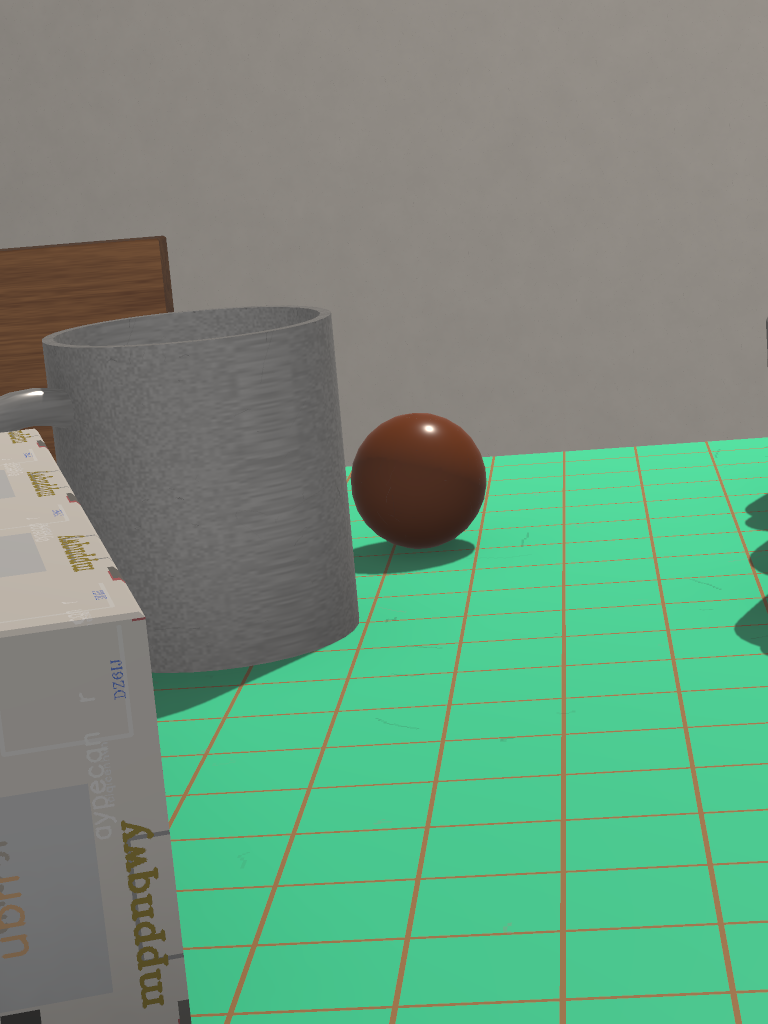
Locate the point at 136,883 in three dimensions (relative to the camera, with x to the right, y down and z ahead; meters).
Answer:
(-0.038, 0.058, 0.325)

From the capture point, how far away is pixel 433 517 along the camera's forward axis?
0.642m

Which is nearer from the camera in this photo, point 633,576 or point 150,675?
point 150,675

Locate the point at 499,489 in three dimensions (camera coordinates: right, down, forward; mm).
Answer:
(41, -8, 743)

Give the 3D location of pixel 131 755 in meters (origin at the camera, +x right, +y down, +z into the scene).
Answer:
(-0.039, 0.037, 0.321)

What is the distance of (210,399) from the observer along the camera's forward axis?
53.0 centimetres

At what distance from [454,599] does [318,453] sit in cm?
7.1

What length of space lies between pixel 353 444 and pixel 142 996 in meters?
3.693

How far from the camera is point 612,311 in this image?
12.535 feet

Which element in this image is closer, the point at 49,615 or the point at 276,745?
the point at 49,615

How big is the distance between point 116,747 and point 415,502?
1.066 feet

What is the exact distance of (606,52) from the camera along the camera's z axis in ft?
12.208

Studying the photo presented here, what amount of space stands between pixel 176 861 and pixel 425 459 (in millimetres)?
249

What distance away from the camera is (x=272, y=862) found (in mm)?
406

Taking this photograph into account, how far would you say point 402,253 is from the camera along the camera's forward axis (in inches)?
153.74

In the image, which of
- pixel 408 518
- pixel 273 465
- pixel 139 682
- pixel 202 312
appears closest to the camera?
pixel 139 682

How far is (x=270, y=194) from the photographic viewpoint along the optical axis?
3.950 metres

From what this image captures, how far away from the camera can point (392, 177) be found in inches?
152.69

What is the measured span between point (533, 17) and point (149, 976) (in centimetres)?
356.0

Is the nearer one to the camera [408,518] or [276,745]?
[276,745]

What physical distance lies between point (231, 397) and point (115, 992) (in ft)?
0.751

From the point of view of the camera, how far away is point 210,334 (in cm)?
60.0

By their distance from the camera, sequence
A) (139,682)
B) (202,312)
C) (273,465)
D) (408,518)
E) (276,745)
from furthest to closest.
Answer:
(408,518)
(202,312)
(273,465)
(276,745)
(139,682)
